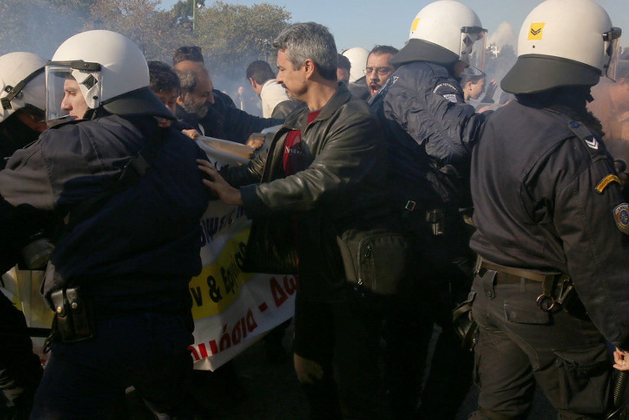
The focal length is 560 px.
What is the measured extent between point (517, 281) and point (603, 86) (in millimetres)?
1486

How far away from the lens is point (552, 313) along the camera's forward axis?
215 cm

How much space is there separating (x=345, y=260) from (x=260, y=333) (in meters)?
1.16

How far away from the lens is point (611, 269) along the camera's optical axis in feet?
6.60

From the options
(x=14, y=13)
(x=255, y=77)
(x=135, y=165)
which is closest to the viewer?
(x=135, y=165)

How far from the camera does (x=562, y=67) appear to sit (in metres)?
2.21

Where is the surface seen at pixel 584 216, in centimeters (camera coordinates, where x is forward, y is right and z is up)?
(199, 93, -2)

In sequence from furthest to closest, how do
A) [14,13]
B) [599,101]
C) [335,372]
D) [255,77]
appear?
[14,13]
[255,77]
[335,372]
[599,101]

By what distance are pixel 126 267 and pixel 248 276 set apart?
5.20ft

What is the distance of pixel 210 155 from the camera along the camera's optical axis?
325 cm

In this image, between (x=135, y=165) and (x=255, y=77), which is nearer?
(x=135, y=165)

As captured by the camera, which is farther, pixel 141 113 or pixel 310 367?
pixel 310 367

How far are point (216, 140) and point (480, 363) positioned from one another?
1.99m

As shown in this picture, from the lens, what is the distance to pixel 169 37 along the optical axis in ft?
103

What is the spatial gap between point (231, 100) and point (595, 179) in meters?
4.17

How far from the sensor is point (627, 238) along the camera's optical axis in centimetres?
201

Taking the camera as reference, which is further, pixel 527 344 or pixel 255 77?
pixel 255 77

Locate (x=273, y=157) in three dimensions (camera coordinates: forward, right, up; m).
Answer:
(2.78, -0.20, 0.26)

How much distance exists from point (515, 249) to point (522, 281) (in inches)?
5.0

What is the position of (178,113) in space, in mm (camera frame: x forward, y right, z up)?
(4265, -1046, 739)

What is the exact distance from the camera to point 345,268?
264cm

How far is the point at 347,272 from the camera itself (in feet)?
8.64

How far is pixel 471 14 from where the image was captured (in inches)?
139
